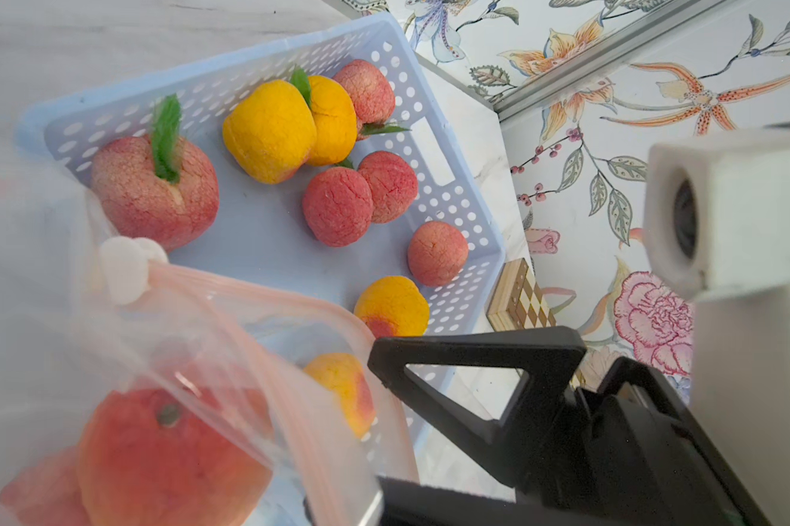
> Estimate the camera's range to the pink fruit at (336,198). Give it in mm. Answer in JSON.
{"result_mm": 307}
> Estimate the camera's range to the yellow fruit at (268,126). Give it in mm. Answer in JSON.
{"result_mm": 264}
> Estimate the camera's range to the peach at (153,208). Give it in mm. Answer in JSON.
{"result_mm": 204}
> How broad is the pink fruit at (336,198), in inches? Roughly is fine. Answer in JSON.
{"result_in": 2}
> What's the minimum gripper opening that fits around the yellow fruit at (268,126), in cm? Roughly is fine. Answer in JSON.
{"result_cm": 6}
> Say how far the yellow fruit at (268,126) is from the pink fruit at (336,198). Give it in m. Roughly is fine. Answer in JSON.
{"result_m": 0.07}
